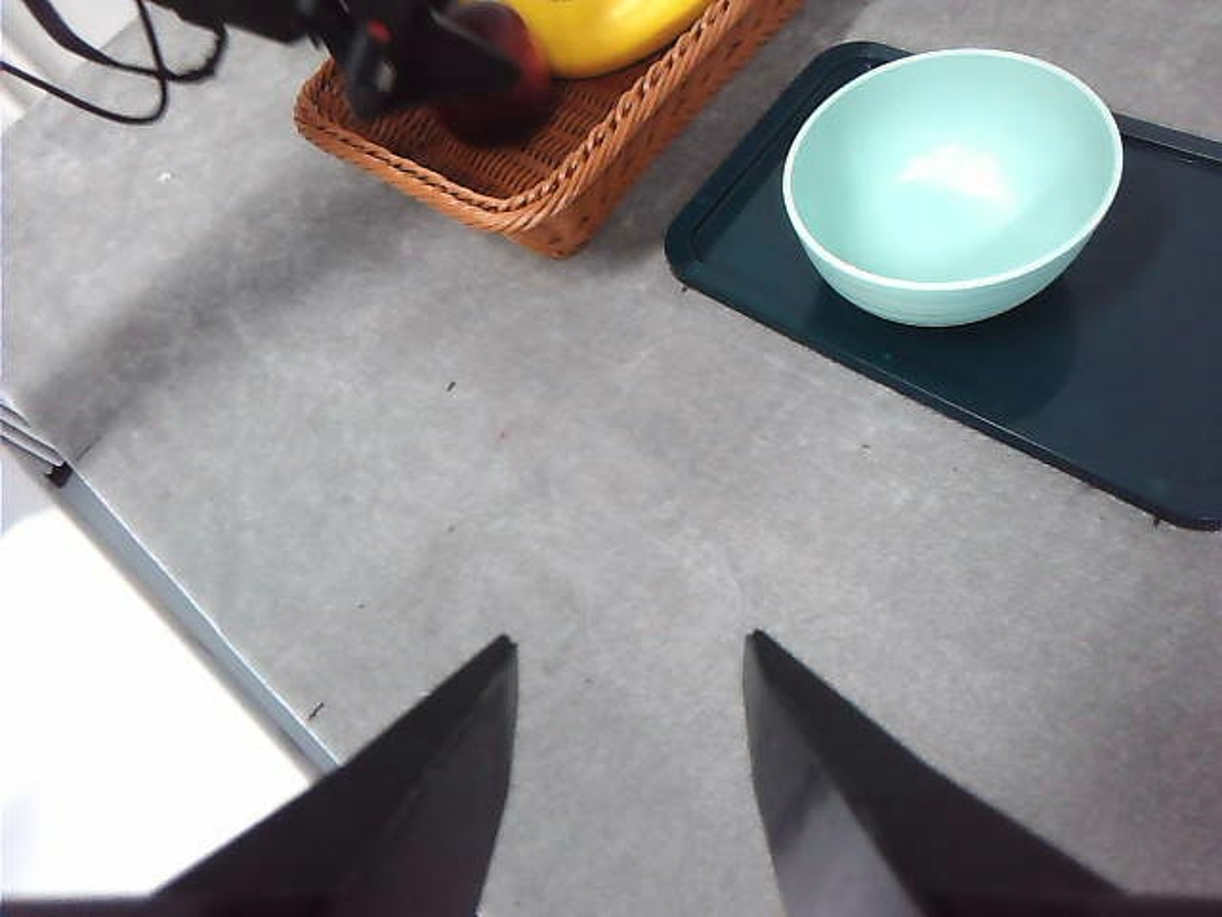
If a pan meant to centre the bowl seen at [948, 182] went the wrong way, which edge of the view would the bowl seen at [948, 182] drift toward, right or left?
Right.
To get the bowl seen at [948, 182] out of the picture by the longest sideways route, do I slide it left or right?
Left.
